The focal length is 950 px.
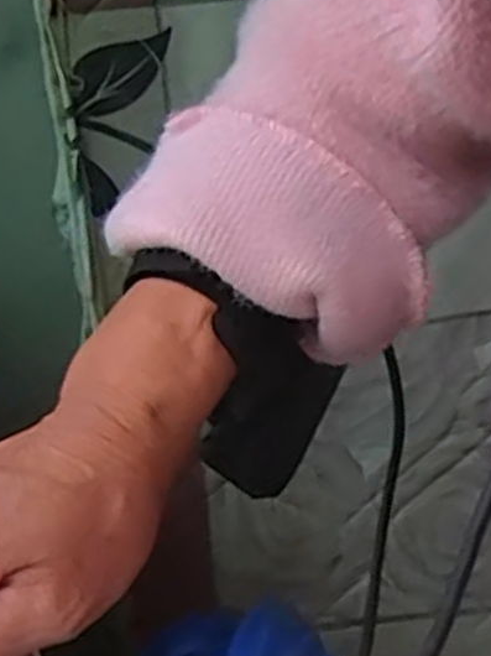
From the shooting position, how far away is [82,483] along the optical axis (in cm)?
27.6

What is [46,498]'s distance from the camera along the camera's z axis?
0.271 m

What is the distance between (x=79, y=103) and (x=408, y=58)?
59.8 centimetres

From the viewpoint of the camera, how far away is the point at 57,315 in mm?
1198

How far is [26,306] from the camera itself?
1.165m

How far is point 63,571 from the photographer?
265mm

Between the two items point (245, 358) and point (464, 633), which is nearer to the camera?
point (245, 358)

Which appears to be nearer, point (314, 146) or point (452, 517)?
point (314, 146)

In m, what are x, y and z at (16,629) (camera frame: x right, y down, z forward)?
(-0.065, 0.085, 0.260)

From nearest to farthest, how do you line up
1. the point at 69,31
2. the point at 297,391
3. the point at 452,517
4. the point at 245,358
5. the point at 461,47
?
the point at 461,47 → the point at 245,358 → the point at 297,391 → the point at 69,31 → the point at 452,517

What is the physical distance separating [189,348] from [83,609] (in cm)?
8.6

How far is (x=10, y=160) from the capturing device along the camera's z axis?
112.1cm

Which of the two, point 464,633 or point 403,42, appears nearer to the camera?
point 403,42

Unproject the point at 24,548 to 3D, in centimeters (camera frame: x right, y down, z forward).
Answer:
(-6.3, 6.3, 26.4)

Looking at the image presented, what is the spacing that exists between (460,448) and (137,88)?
1.522 ft

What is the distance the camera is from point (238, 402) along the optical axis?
32.9cm

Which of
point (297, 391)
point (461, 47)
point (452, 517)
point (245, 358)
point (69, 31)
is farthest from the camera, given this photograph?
point (452, 517)

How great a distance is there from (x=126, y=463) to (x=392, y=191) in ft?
0.409

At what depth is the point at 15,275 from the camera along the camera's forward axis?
115.0 cm

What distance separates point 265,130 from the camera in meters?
0.311

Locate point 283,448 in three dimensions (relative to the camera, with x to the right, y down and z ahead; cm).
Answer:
(1.4, 4.6, 35.4)

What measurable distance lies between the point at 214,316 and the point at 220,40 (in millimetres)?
620
